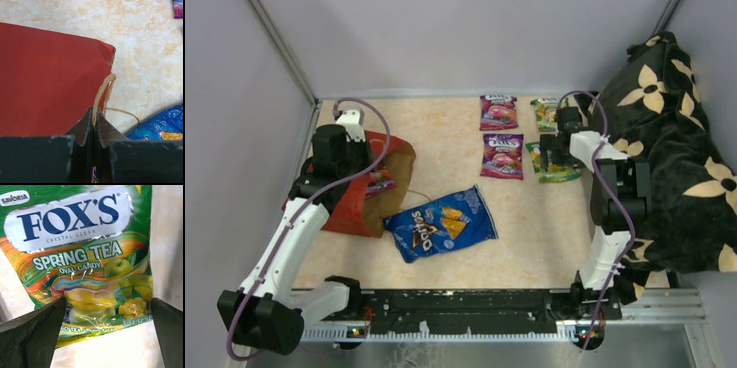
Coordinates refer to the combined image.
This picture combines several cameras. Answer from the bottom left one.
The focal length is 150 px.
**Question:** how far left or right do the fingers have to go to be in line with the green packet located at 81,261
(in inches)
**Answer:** Left 0.8 inches.

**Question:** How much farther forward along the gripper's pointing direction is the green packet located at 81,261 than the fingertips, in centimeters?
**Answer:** About 0.9 centimeters.

